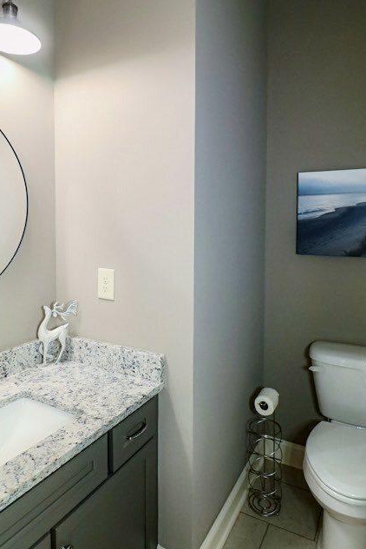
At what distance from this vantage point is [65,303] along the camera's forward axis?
1709 mm

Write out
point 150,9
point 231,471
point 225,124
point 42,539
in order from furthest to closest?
point 231,471 > point 225,124 > point 150,9 > point 42,539

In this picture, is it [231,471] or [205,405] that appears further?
[231,471]

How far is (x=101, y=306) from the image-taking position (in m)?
1.62

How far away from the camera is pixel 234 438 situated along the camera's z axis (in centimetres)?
196

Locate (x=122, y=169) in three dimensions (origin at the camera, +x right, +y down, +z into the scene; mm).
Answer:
(-244, -424, 1496)

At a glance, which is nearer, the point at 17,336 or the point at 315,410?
the point at 17,336

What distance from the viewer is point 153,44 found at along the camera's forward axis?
1.39 m

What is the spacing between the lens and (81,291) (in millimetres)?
1664

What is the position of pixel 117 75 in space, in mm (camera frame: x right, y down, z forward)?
(-264, -799, 1474)

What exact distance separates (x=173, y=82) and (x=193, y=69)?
3.4 inches

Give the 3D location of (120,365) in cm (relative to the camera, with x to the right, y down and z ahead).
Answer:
(-26, 37, 157)

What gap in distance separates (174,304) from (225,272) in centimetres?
36

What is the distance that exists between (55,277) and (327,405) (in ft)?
4.97

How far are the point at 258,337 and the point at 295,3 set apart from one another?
75.6 inches

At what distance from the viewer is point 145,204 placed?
4.80 feet

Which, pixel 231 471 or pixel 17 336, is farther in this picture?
pixel 231 471

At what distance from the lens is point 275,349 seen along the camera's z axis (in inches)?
92.7

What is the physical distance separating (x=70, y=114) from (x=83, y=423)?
4.07 feet

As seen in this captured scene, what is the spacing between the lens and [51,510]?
102 cm

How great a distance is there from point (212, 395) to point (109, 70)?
141 cm

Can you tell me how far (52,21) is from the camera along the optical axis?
5.24 feet

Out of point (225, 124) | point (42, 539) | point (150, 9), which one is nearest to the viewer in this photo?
point (42, 539)
